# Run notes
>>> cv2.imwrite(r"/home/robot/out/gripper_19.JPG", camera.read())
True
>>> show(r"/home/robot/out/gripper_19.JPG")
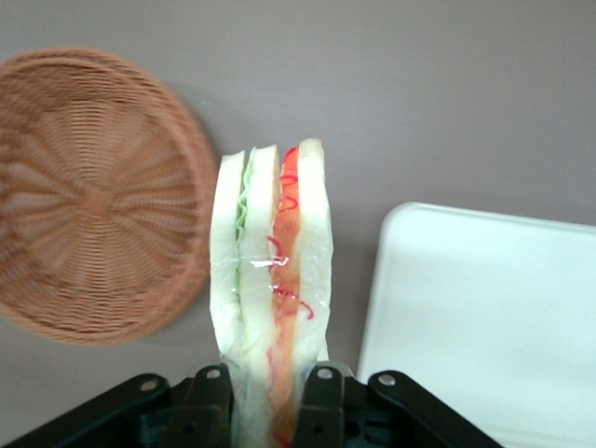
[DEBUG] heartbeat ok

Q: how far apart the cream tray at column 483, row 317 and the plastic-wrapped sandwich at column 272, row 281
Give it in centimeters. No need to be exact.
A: 36 cm
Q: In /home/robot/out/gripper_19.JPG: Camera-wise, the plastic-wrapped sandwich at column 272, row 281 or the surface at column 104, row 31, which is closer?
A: The plastic-wrapped sandwich at column 272, row 281 is closest.
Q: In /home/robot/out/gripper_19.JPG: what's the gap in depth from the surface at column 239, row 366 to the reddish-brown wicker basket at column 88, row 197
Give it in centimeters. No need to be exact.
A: I'd say 27 cm.
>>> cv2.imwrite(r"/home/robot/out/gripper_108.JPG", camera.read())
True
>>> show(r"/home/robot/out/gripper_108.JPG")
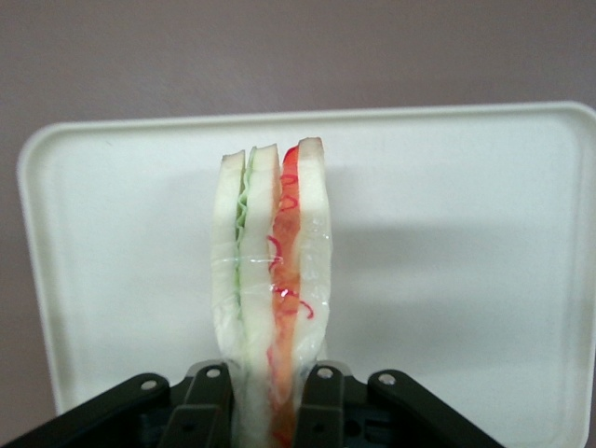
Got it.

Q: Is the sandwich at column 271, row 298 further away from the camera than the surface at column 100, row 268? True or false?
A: false
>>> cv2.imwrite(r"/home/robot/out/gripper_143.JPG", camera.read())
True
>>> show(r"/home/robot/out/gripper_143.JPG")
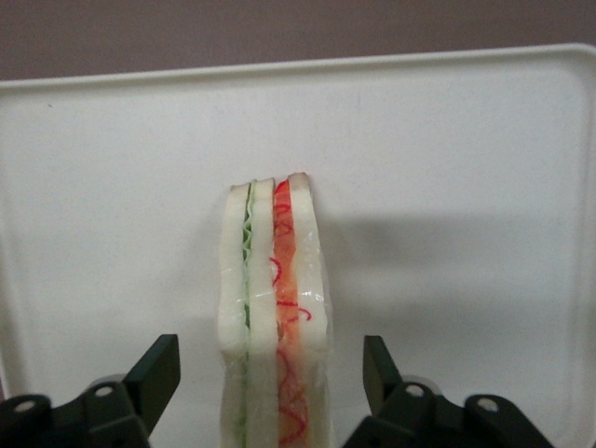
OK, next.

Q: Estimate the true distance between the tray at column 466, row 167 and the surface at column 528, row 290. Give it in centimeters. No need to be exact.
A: About 9 cm apart.
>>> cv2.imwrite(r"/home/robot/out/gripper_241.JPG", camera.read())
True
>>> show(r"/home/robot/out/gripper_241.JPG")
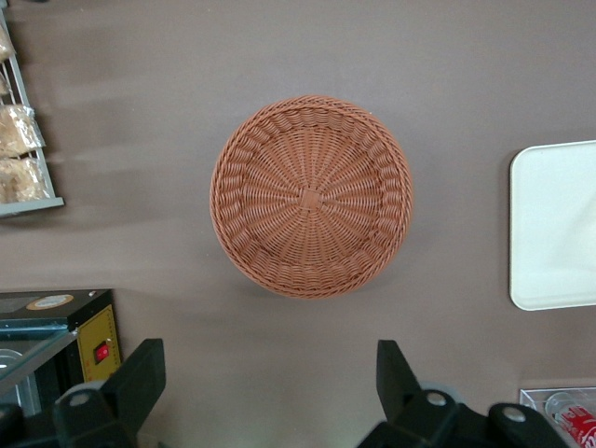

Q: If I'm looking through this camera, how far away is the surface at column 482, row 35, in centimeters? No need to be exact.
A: 53 cm.
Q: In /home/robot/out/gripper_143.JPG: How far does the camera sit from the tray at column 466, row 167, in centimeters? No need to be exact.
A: 22 cm or so.
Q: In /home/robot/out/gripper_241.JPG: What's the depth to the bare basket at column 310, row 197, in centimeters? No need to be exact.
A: 56 cm from the camera.
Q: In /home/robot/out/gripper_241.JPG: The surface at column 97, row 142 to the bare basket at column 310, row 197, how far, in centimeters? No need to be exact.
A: Looks like 35 cm.
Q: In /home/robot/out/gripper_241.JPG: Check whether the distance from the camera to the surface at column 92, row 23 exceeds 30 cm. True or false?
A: true
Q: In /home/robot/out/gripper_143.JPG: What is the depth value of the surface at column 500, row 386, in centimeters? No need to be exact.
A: It's about 24 cm away.
